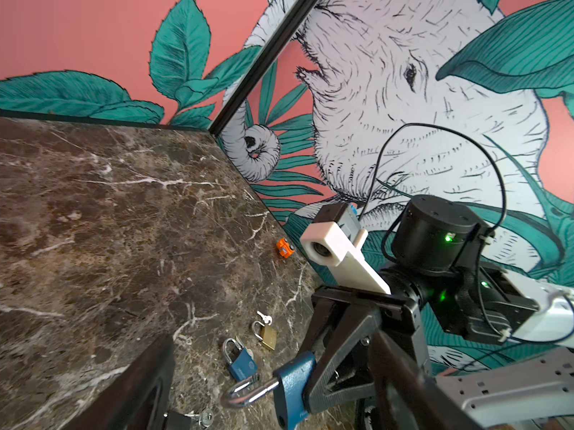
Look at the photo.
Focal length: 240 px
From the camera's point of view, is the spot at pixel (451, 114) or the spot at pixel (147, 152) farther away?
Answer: The spot at pixel (451, 114).
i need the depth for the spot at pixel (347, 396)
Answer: 7.6 in.
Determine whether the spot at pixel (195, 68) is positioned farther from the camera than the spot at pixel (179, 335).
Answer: Yes.
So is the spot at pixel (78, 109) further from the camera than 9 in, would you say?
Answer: Yes.
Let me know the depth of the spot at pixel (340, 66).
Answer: 25.2 in.
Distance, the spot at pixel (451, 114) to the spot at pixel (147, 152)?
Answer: 27.0 in.
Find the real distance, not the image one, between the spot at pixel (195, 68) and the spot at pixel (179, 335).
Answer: 21.2 in.
